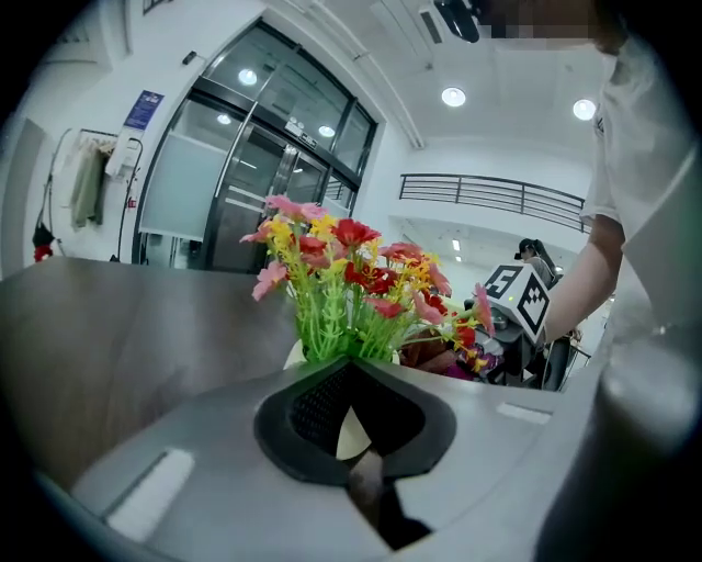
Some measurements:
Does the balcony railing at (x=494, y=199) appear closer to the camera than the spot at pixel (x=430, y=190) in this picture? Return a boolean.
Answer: True
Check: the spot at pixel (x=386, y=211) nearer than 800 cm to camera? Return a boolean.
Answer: True
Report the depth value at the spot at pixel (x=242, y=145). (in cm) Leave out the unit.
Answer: 169
